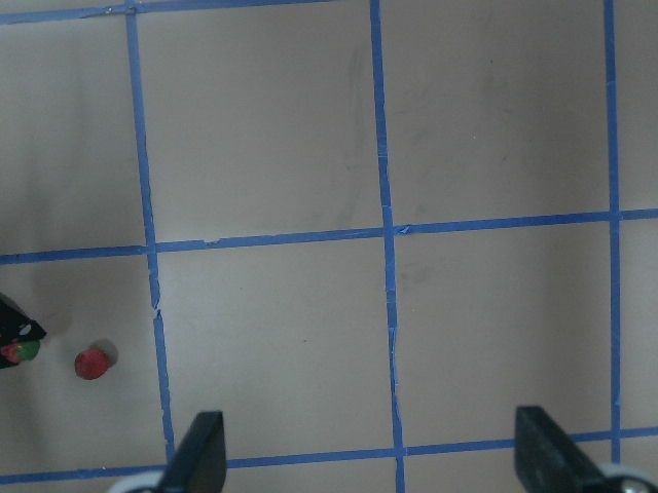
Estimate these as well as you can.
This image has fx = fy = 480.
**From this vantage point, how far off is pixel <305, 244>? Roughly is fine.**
Looking through the camera, pixel <305, 244> is about 19 inches away.

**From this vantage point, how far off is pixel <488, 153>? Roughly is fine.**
Looking through the camera, pixel <488, 153> is about 19 inches away.

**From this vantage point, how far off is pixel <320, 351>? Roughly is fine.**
Looking through the camera, pixel <320, 351> is about 20 inches away.

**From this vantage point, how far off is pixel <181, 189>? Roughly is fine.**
Looking through the camera, pixel <181, 189> is about 19 inches away.

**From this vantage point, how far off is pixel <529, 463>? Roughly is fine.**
Looking through the camera, pixel <529, 463> is about 5 inches away.

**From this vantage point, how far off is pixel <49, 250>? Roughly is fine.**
Looking through the camera, pixel <49, 250> is about 19 inches away.

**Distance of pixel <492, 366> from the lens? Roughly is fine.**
From where the picture was taken, pixel <492, 366> is about 20 inches away.

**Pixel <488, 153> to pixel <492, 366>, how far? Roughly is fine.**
From pixel <488, 153> to pixel <492, 366> it is 9 inches.

